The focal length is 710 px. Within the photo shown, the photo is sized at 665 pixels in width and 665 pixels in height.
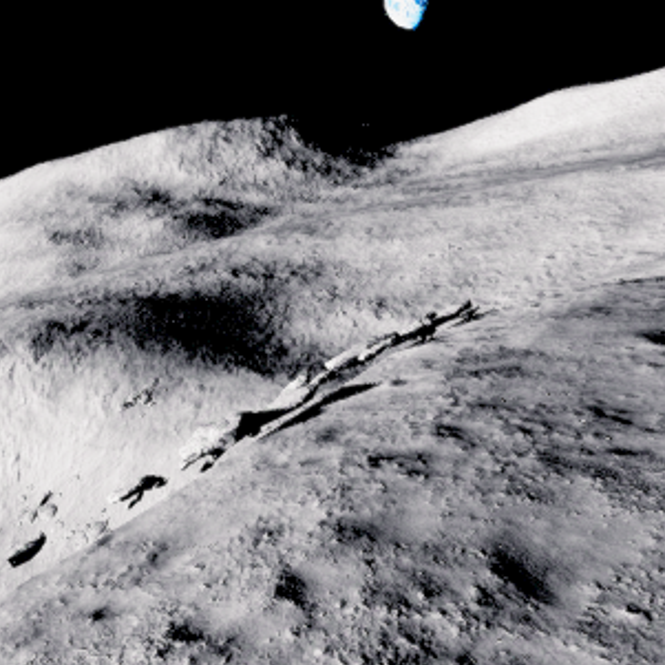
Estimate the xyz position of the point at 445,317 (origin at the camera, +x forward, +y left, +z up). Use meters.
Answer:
(21.78, -3.21, 0.26)

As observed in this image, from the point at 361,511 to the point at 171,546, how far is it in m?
2.36

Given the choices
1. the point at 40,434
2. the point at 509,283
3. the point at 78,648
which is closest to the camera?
the point at 78,648

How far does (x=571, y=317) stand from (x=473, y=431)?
23.1 ft

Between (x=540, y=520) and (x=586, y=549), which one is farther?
(x=540, y=520)

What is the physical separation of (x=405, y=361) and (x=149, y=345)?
62624mm

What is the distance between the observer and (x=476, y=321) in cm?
2041

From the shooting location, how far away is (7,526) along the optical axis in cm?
5673

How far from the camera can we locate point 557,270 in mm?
77638

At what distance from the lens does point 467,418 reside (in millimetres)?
10044

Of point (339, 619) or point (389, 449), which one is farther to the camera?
point (389, 449)

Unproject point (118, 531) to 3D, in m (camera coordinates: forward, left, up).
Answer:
(9.24, 2.99, -2.78)

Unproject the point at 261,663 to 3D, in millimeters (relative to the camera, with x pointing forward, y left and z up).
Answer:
(4975, 535, -2511)

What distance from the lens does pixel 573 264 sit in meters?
77.9

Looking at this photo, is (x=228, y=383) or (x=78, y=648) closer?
(x=78, y=648)

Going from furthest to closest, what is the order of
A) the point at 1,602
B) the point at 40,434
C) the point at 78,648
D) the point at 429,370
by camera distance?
the point at 40,434, the point at 429,370, the point at 1,602, the point at 78,648

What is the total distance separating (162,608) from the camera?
20.5 ft

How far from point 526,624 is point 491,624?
0.25 metres

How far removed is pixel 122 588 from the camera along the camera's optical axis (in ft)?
23.1

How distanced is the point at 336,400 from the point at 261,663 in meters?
9.13

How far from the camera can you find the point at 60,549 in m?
50.1

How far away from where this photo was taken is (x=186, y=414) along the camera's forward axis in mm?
61048

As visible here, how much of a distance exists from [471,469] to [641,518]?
208 cm
